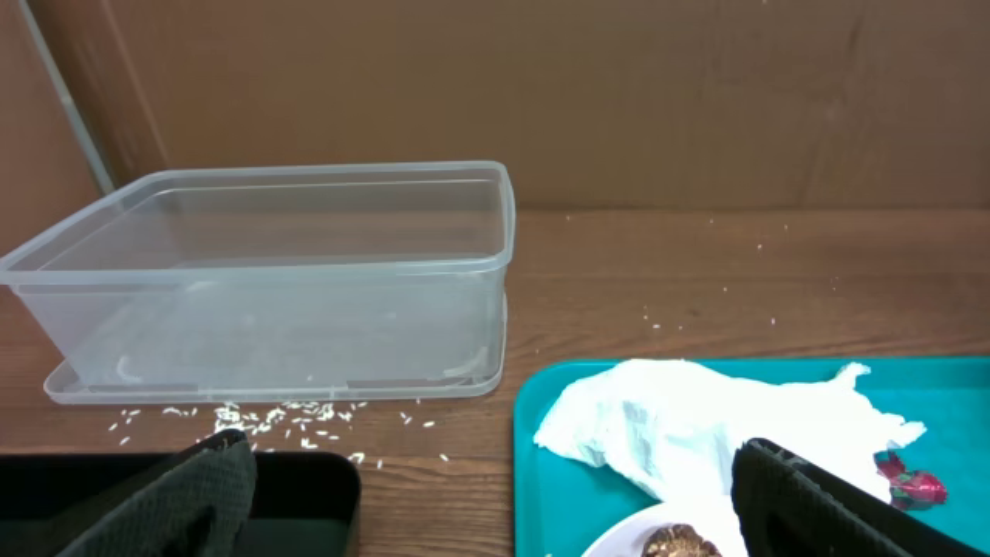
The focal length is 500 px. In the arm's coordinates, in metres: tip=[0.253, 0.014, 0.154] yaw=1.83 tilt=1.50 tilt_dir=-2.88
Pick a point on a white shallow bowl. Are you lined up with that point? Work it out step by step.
White shallow bowl: at (706, 512)
Going straight down, the gripper lands: below the image
Error right in the image ≈ 0.099 m
Error up in the image ≈ 0.086 m
Image right, in the arm's axes = (cos(yaw), sin(yaw)) = (cos(1.83), sin(1.83)) = (-0.256, 0.967)
Image up, in the arm's axes = (-sin(yaw), cos(yaw)) = (-0.967, -0.256)
Move = error right × image right + error up × image up = 0.099 × (-0.256, 0.967) + 0.086 × (-0.967, -0.256) = (-0.109, 0.074) m
Target = tip + move = (0.253, 0.014) + (-0.109, 0.074) = (0.144, 0.088) m
Distance to move = √((-0.109)² + 0.074²) = 0.132 m
Lined up (within 0.02 m)? 0.132 ≥ 0.02, so no
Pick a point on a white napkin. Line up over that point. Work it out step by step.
White napkin: at (658, 418)
Going straight down, the gripper lands: below the image
Error right in the image ≈ 0.083 m
Error up in the image ≈ 0.126 m
Image right, in the arm's axes = (cos(yaw), sin(yaw)) = (cos(1.83), sin(1.83)) = (-0.256, 0.967)
Image up, in the arm's axes = (-sin(yaw), cos(yaw)) = (-0.967, -0.256)
Move = error right × image right + error up × image up = 0.083 × (-0.256, 0.967) + 0.126 × (-0.967, -0.256) = (-0.143, 0.048) m
Target = tip + move = (0.253, 0.014) + (-0.143, 0.048) = (0.110, 0.062) m
Distance to move = √((-0.143)² + 0.048²) = 0.151 m
Lined up to begin with (within 0.02 m)? 0.151 ≥ 0.02, so no
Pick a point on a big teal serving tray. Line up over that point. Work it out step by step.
Big teal serving tray: at (576, 497)
Going straight down, the gripper lands: below the image
Error right in the image ≈ 0.040 m
Error up in the image ≈ 0.108 m
Image right, in the arm's axes = (cos(yaw), sin(yaw)) = (cos(1.83), sin(1.83)) = (-0.256, 0.967)
Image up, in the arm's axes = (-sin(yaw), cos(yaw)) = (-0.967, -0.256)
Move = error right × image right + error up × image up = 0.040 × (-0.256, 0.967) + 0.108 × (-0.967, -0.256) = (-0.115, 0.011) m
Target = tip + move = (0.253, 0.014) + (-0.115, 0.011) = (0.138, 0.025) m
Distance to move = √((-0.115)² + 0.011²) = 0.116 m
Lined up to begin with (within 0.02 m)? 0.116 ≥ 0.02, so no
